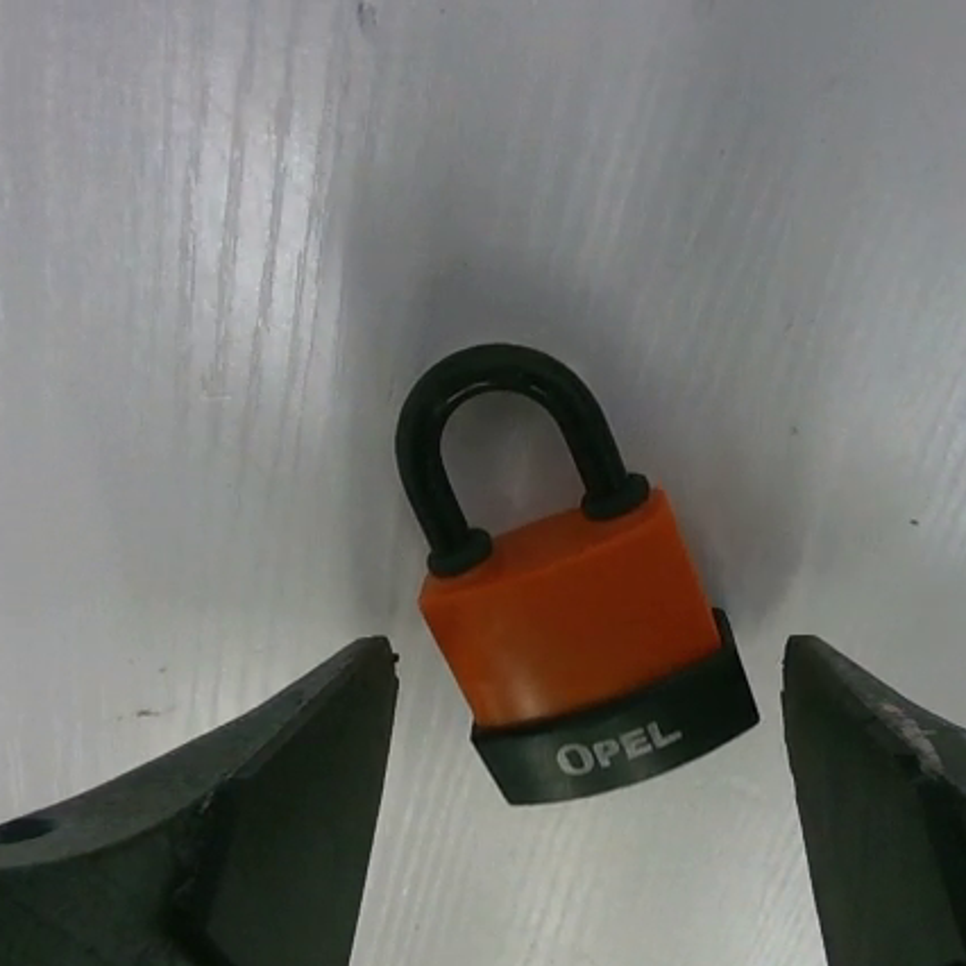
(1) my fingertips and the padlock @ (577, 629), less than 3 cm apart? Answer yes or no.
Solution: Yes.
